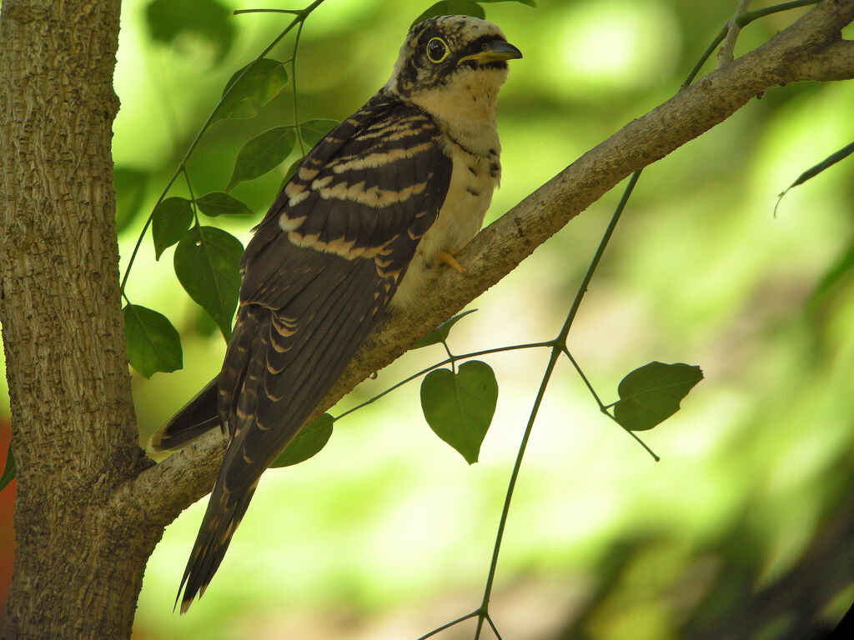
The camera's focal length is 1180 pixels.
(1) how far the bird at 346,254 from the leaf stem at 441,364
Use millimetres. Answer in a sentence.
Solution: My estimate is 54mm.
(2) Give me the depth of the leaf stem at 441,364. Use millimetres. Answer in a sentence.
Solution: Its depth is about 423mm.
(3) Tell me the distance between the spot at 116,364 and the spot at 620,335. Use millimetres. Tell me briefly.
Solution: About 222mm apart.
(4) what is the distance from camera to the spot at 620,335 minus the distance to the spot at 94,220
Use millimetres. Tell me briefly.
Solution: 104mm.
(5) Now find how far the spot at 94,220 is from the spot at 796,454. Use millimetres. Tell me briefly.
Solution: Close to 304mm.
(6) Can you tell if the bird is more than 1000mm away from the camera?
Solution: no
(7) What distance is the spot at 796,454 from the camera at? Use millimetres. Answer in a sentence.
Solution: I'd estimate 504mm.
